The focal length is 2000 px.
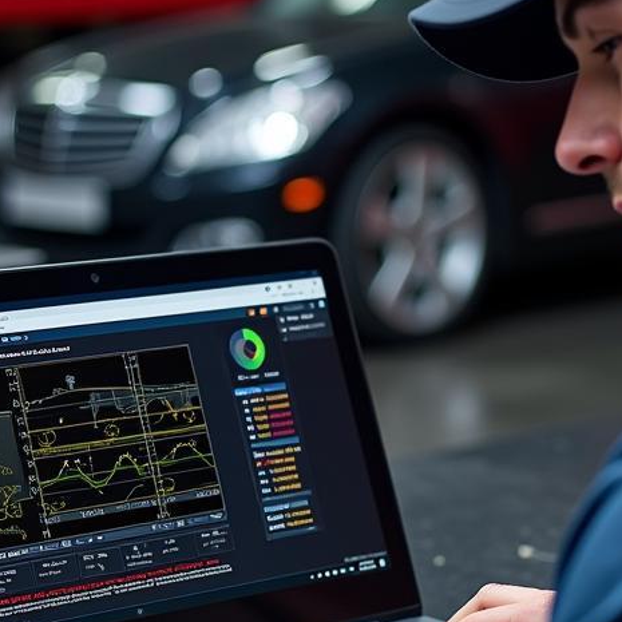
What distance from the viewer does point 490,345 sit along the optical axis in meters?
6.53

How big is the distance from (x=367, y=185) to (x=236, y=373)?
4.63 m

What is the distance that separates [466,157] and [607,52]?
541 centimetres

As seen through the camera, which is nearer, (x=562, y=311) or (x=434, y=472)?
(x=434, y=472)

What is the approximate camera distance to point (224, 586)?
1.50 metres

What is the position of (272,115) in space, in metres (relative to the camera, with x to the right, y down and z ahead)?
(-0.12, -0.59, 6.11)

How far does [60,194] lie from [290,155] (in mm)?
861

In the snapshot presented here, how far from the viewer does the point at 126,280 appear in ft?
5.10

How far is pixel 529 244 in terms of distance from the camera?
6660 mm

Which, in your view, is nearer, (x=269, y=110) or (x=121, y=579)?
(x=121, y=579)

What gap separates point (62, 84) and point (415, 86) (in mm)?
1218

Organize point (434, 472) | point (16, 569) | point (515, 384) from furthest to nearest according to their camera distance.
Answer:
1. point (515, 384)
2. point (434, 472)
3. point (16, 569)

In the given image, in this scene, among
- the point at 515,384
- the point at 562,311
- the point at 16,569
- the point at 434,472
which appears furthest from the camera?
the point at 562,311

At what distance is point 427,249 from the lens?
636cm

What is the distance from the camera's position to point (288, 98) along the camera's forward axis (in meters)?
6.14

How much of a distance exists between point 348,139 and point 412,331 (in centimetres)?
69

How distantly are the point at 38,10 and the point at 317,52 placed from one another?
2487 mm

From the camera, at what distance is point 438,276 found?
644cm

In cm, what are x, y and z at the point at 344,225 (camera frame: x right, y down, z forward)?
(10, -26, 611)

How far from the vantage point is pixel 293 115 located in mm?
6094

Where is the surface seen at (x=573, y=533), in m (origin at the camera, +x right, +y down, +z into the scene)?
(0.12, 0.10, 0.91)

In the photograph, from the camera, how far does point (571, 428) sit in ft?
7.99

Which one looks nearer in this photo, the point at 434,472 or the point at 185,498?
the point at 185,498
